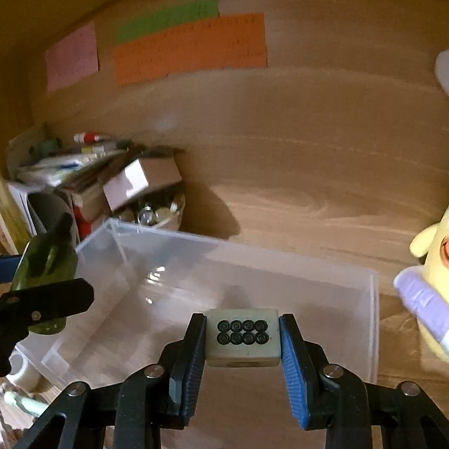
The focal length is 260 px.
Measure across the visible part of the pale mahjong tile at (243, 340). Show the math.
True size ~ 2.7 cm
Edge pixels: (243, 308), (243, 367)
Apparent size = 367 - 308 = 59 px
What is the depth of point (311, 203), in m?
0.291
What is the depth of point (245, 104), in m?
0.245
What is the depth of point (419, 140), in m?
0.196
